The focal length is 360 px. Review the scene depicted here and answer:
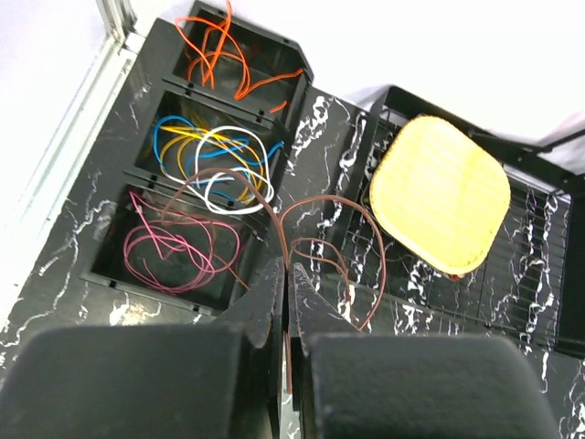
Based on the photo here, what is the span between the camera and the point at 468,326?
548mm

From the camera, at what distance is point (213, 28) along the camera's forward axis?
1.530 ft

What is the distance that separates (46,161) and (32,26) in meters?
0.155

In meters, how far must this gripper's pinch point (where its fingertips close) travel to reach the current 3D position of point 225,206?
0.273

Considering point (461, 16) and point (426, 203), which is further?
point (426, 203)

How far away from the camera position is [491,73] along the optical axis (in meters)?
0.428

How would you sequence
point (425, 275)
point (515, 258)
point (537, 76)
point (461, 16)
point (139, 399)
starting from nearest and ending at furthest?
point (139, 399)
point (461, 16)
point (537, 76)
point (425, 275)
point (515, 258)

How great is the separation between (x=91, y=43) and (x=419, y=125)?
0.477 metres

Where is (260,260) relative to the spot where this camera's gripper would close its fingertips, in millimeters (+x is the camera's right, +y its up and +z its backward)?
(-44, -32, -339)

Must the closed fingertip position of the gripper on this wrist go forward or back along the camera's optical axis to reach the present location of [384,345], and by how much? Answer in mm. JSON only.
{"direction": "back", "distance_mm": 109}

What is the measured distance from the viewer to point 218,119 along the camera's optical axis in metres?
0.448

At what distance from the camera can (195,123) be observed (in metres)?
0.470

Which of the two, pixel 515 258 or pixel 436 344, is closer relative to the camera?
pixel 436 344

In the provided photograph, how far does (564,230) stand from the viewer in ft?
2.044

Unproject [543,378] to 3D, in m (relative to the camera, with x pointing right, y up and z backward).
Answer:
(0.023, -0.014, -0.032)

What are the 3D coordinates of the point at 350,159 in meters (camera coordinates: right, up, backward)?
(0.087, 0.097, -0.549)

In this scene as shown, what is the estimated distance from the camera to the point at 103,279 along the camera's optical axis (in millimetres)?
365

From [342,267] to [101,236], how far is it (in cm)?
31.0

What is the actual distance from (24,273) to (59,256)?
0.041 meters

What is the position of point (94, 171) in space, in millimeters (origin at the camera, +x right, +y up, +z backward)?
(-256, 66, -455)

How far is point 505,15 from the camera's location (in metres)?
0.353

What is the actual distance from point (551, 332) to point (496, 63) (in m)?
0.448

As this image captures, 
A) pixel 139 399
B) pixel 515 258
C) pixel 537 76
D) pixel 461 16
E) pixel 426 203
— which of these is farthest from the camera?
pixel 515 258

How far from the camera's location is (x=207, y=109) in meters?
0.433

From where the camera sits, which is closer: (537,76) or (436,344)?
(436,344)

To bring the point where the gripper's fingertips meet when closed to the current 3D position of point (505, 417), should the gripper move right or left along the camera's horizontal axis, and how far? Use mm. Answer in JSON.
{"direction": "right", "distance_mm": 20}

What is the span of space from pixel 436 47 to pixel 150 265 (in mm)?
438
